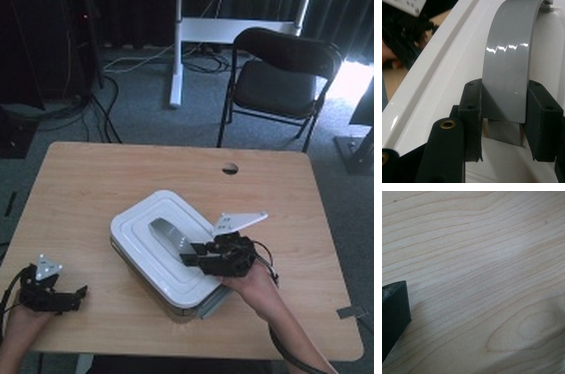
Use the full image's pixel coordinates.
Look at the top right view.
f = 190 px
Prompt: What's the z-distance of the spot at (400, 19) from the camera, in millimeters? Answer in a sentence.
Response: That's 303 millimetres.

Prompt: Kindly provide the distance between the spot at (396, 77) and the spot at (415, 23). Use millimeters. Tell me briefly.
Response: Just about 119 millimetres.

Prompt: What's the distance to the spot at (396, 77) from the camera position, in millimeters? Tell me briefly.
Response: 386 millimetres.

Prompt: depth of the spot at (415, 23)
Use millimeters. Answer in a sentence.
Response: The spot at (415, 23) sits about 330 millimetres away.

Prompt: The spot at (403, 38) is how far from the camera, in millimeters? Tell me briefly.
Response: Depth: 321 millimetres.

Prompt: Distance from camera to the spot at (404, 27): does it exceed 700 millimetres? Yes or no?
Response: no

